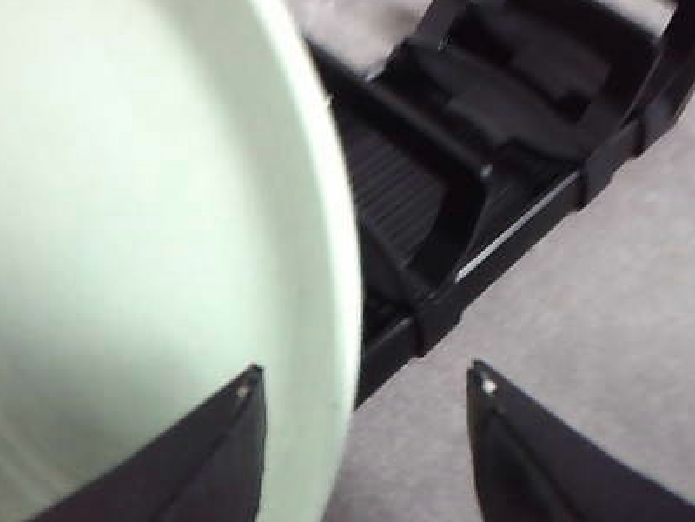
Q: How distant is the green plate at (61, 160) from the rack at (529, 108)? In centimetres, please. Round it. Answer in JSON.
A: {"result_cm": 22}
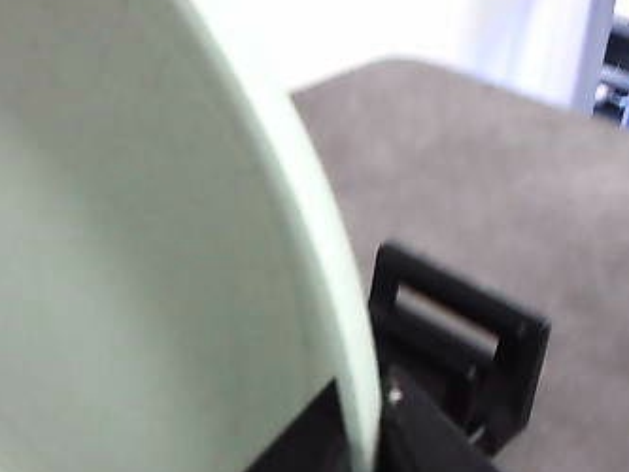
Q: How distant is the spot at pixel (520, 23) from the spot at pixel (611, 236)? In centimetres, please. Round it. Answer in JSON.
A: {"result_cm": 63}
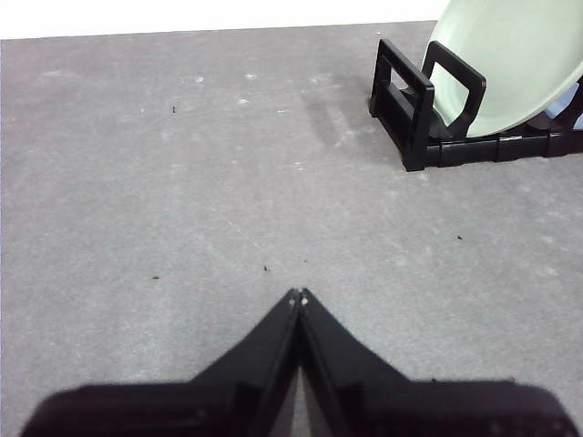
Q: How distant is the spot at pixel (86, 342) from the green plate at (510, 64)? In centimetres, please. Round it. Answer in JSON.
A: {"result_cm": 40}
